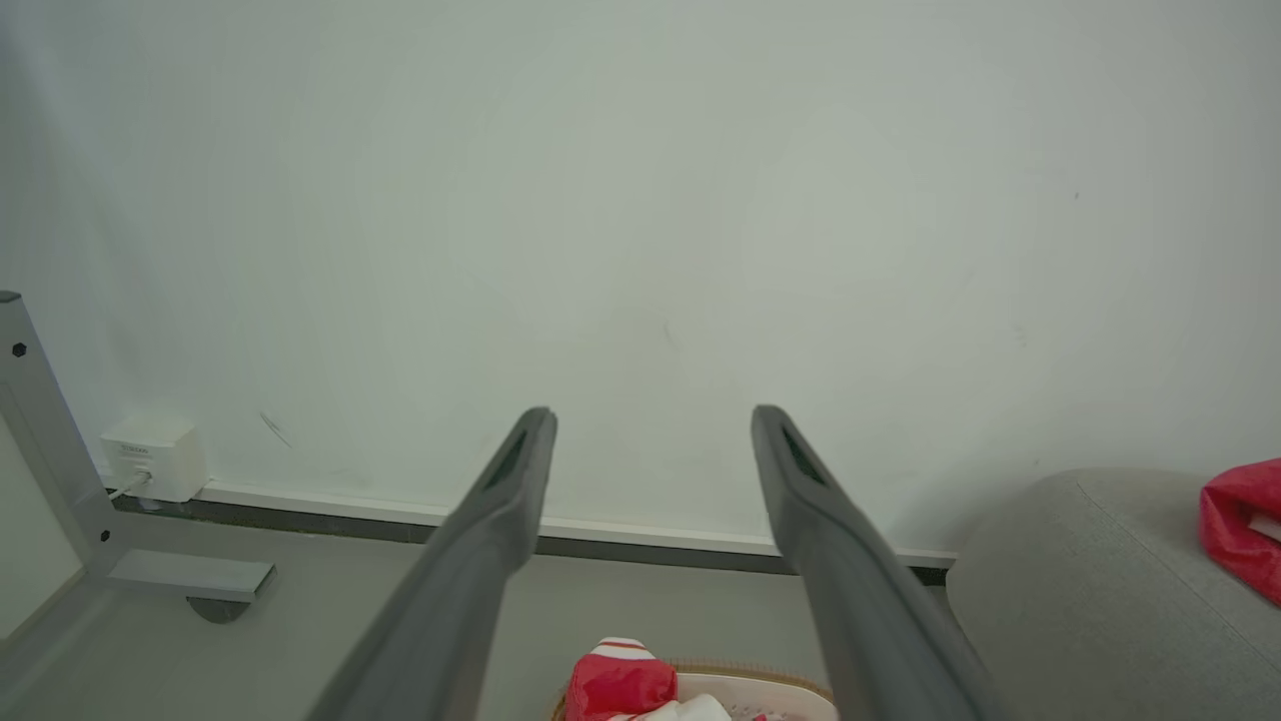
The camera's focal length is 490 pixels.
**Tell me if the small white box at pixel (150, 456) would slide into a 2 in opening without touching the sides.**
No.

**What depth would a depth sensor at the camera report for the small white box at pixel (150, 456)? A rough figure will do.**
Depth: 22 in.

